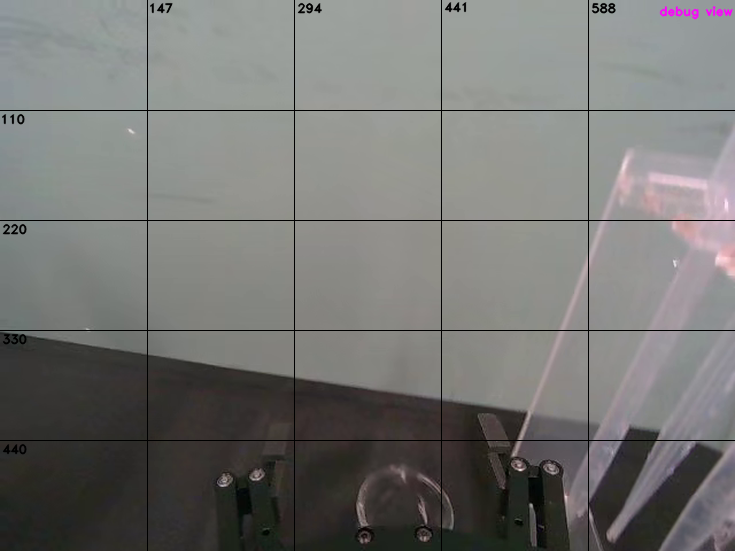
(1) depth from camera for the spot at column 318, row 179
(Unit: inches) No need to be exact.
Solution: around 24 inches
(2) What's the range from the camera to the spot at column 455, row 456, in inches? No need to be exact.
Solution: around 9 inches
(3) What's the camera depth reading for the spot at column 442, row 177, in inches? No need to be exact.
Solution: around 23 inches
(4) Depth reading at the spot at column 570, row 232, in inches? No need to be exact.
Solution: around 23 inches
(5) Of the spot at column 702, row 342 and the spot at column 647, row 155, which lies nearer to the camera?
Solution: the spot at column 647, row 155
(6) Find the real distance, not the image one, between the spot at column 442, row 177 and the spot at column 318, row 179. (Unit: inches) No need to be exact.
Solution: around 6 inches
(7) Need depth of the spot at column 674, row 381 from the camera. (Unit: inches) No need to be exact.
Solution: around 27 inches
